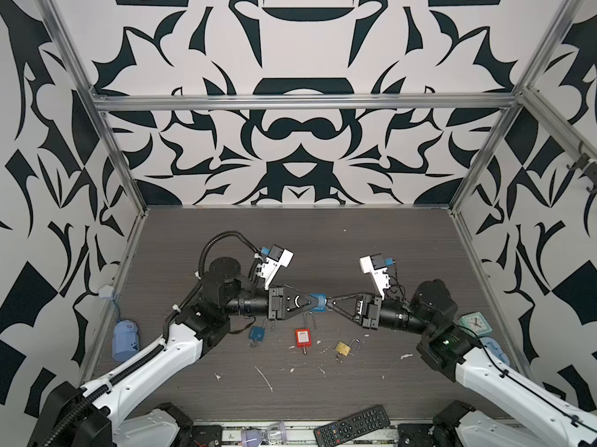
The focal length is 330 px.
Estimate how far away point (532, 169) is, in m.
0.91
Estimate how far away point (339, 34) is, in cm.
83.6
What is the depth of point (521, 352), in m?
0.95
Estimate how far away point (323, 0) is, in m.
0.78
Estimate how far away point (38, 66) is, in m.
0.77
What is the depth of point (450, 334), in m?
0.61
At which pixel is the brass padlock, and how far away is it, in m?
(344, 349), 0.898 m
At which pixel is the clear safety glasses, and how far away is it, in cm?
(276, 434), 75.7 cm
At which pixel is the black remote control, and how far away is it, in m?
(328, 436), 0.756 m
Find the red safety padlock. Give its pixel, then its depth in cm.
(303, 337), 89.8 cm
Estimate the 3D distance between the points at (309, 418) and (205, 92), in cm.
90.9
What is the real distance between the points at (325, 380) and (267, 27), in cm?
89.6
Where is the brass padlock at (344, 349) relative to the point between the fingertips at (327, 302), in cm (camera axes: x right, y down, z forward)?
7.6, 16.6, 22.0
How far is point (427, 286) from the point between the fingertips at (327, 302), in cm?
19.5
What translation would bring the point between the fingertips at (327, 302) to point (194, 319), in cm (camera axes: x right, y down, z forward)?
-24.5, 1.5, -9.1
